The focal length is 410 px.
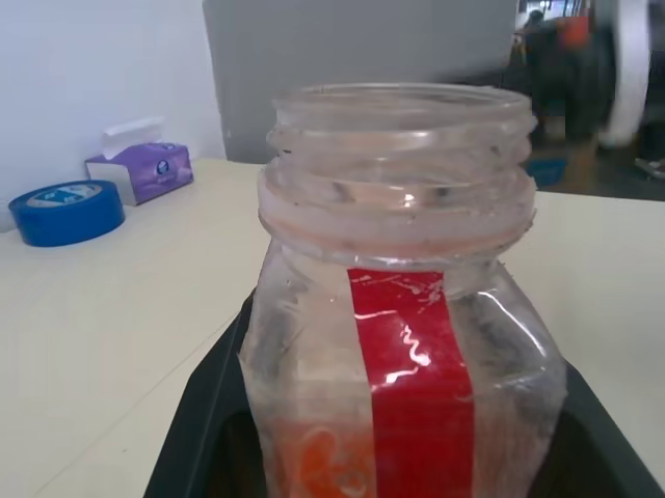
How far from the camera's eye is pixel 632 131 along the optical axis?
164 mm

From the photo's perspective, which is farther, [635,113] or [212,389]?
[635,113]

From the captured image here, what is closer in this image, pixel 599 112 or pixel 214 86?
pixel 599 112

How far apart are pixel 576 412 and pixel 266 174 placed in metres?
0.063

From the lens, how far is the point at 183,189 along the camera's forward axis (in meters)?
0.638

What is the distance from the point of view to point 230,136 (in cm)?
81.7

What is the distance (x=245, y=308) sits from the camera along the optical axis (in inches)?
2.88

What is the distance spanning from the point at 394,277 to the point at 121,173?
23.44 inches

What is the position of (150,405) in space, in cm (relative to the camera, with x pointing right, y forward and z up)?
(-11.6, 25.9, -9.8)

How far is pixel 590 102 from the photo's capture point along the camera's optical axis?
16.3 cm

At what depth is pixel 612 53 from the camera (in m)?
0.155

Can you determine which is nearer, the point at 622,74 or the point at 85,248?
the point at 622,74

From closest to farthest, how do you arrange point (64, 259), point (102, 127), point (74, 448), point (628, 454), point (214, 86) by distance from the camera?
point (628, 454) < point (74, 448) < point (64, 259) < point (102, 127) < point (214, 86)

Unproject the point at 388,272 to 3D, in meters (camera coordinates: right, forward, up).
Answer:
(0.008, 0.062, -0.003)

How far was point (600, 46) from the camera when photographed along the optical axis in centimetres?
15.6

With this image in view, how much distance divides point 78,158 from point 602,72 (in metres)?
0.638

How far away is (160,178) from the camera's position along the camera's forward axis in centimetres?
60.3

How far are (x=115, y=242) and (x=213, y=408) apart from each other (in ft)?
1.587

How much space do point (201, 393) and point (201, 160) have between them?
77.9cm

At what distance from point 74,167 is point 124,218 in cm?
13.0

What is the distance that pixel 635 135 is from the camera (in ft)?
0.543

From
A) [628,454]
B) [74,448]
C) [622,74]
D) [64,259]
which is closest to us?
[628,454]

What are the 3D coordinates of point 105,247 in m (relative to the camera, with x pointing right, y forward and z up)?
(-0.261, 0.468, 0.004)
